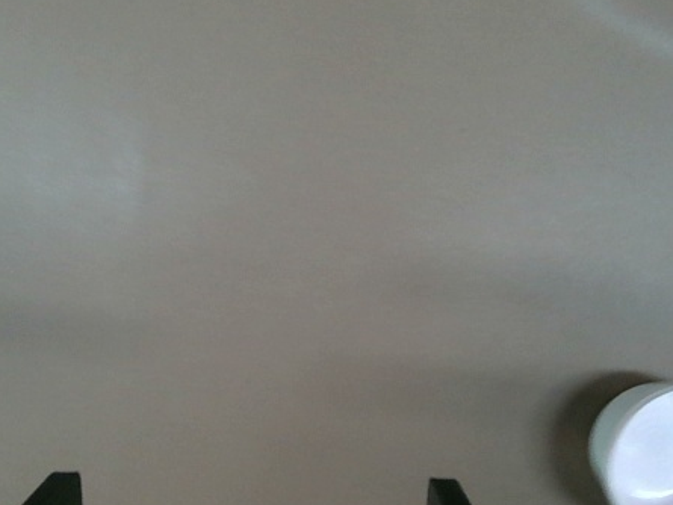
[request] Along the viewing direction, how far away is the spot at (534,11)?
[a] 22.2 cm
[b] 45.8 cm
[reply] [b] 45.8 cm
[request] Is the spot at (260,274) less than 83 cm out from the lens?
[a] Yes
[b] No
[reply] [a] Yes
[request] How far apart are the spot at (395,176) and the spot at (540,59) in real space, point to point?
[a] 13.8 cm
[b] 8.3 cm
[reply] [a] 13.8 cm
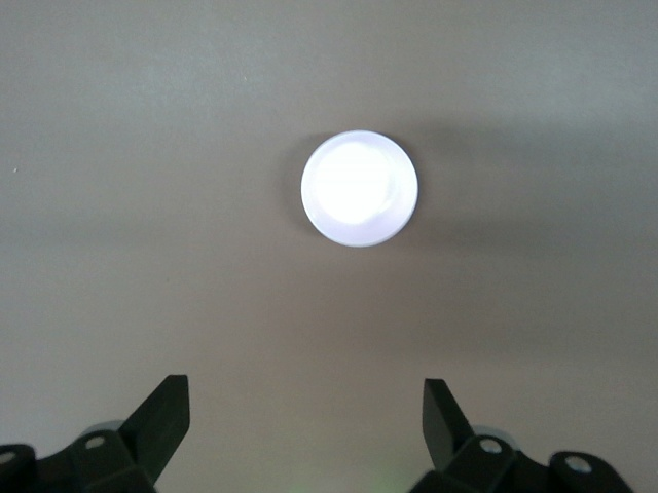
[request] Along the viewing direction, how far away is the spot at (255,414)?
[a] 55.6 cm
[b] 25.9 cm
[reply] [a] 55.6 cm
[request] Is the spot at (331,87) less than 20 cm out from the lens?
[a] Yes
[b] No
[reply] [b] No
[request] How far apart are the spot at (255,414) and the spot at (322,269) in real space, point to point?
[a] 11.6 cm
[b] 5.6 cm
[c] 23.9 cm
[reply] [c] 23.9 cm
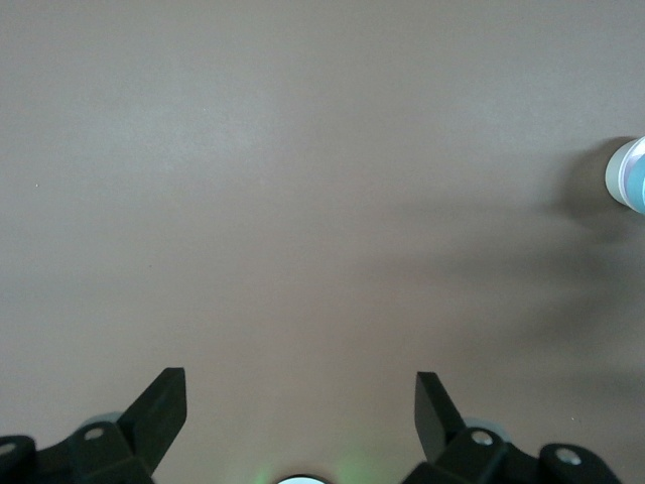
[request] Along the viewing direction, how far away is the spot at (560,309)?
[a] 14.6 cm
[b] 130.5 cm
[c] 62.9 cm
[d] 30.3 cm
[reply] [c] 62.9 cm
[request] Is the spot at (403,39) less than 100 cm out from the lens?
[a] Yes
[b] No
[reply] [a] Yes
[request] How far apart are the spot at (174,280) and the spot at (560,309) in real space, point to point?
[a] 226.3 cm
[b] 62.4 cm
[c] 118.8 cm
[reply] [b] 62.4 cm
